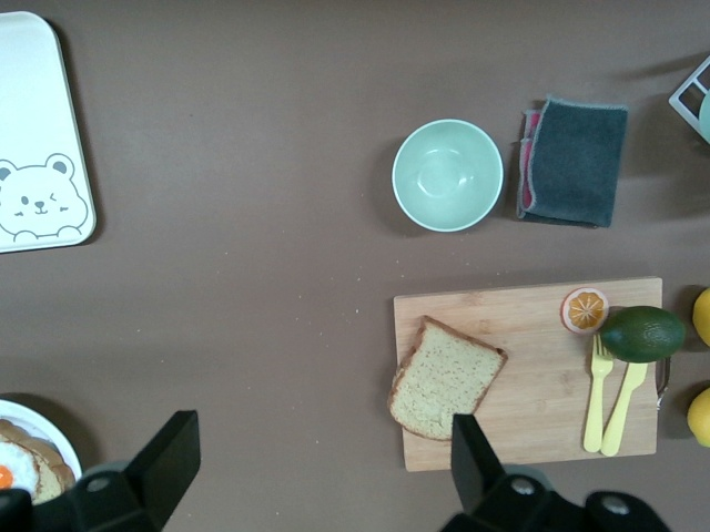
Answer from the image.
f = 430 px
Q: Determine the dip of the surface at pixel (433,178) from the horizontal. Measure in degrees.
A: 7
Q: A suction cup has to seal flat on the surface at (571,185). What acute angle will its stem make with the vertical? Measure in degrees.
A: 15
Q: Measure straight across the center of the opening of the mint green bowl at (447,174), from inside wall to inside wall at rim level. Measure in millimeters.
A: 110
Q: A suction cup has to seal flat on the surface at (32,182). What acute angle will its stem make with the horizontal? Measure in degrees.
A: 89
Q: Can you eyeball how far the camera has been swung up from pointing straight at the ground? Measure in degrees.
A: 9
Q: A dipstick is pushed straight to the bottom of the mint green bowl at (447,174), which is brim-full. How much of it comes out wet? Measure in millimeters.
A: 43
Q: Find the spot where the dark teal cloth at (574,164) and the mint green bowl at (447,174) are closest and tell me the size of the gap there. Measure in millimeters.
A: 30
